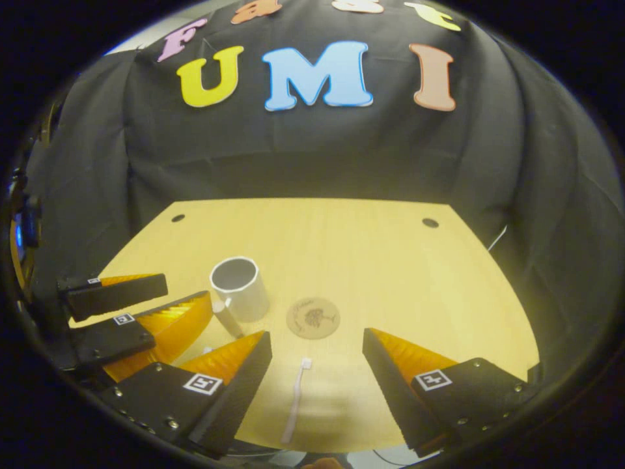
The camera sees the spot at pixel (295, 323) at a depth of 0.287m.
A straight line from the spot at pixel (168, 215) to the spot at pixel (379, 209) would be 0.753m long.
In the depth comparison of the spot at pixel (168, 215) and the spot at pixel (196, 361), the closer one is the spot at pixel (196, 361).
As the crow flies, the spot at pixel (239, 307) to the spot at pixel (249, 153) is 0.608m.
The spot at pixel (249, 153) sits 0.662m from the camera.
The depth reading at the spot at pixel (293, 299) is 0.333m.
